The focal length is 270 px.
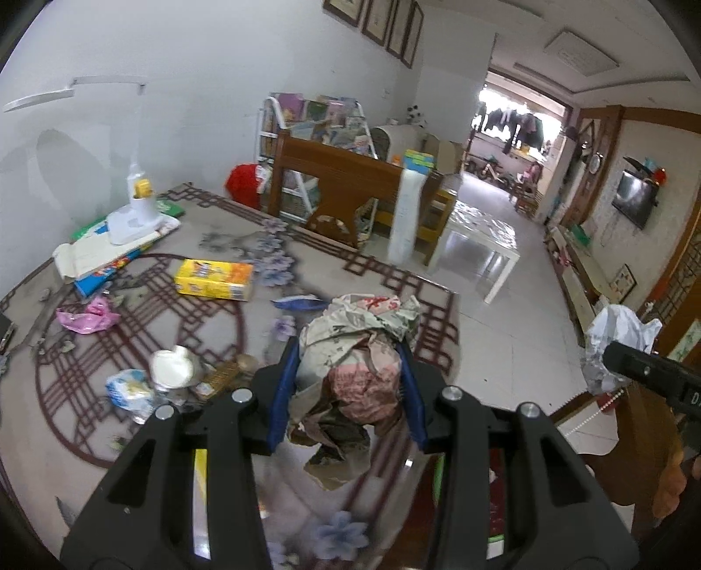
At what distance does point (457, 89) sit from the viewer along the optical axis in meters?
2.62

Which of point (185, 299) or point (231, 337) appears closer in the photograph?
point (231, 337)

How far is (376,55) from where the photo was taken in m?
1.54

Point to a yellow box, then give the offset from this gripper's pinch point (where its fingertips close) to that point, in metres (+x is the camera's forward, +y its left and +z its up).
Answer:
[215, 278], offset (0.274, 0.218, 0.030)

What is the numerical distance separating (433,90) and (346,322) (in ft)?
12.07

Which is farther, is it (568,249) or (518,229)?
(518,229)

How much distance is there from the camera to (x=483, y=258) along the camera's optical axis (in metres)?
2.29

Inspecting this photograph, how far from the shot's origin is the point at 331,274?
20.46 inches

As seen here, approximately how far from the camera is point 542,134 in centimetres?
357.9

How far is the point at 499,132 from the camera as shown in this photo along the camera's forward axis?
4297 millimetres

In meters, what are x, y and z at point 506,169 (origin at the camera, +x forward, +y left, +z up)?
(4.557, -3.233, 2.167)

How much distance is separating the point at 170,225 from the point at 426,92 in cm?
344.0

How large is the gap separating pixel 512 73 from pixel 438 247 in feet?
14.46

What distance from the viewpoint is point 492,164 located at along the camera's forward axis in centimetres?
470.3

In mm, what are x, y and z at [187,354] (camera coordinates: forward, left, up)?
(240, 170, -83)

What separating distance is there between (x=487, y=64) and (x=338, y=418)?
12.662 feet

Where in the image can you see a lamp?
[131,219]

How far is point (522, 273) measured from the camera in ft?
7.34
